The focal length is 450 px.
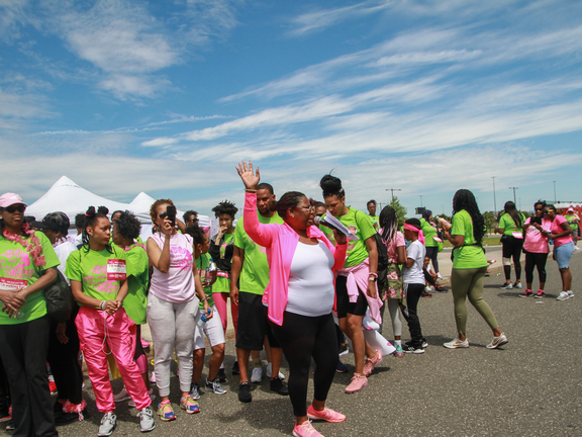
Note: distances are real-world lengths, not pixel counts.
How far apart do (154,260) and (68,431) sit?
5.20 ft

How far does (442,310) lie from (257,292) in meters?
5.07

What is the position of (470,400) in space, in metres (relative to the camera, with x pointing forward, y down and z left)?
(3.98, 1.59, -1.57)

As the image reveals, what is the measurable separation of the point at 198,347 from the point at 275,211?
156 cm

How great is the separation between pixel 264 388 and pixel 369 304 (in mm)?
1385

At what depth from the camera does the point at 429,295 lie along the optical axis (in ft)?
32.4

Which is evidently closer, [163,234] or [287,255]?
[287,255]

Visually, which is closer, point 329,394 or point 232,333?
point 329,394

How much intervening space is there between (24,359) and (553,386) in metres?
4.57

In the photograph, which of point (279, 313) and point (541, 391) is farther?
point (541, 391)

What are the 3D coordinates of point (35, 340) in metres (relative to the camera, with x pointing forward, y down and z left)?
(3.42, 0.95, 1.98)

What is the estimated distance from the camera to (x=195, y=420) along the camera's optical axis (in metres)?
3.83

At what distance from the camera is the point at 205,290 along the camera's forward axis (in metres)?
4.78

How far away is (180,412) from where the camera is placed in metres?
4.02

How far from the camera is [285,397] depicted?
4.37 metres

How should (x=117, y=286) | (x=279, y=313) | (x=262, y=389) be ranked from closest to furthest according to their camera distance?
(x=279, y=313)
(x=117, y=286)
(x=262, y=389)

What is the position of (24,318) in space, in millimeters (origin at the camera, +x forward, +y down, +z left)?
(3381, 765, 2043)

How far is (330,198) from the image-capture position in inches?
185

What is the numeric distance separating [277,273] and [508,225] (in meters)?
8.62

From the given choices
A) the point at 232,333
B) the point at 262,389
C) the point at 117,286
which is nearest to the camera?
the point at 117,286

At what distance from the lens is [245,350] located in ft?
14.5

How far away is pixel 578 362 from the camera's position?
4.87 m

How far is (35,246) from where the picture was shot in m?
3.50
